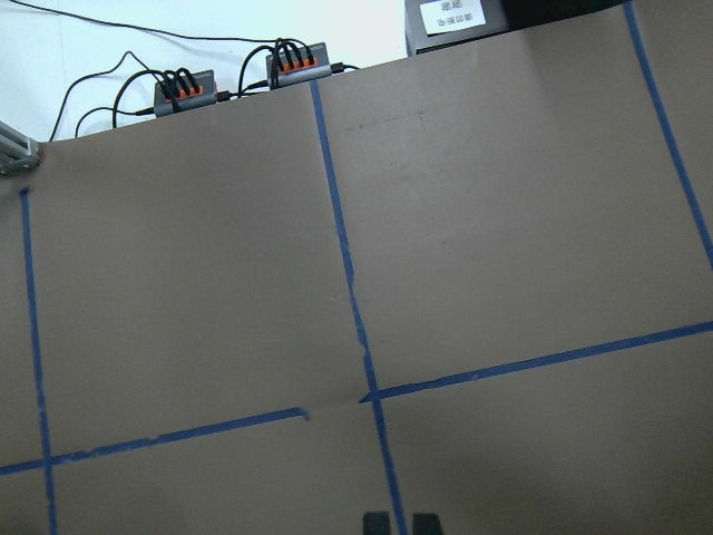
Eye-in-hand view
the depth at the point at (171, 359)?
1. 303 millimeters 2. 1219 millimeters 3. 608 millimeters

3.

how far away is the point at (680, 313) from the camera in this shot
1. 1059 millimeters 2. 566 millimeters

2.

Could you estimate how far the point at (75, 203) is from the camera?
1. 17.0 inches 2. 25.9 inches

2.

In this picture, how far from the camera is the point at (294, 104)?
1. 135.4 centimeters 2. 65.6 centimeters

2.

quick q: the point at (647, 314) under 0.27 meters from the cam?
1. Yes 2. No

2.

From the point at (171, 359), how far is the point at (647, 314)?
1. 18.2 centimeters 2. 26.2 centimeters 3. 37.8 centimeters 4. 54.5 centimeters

4.

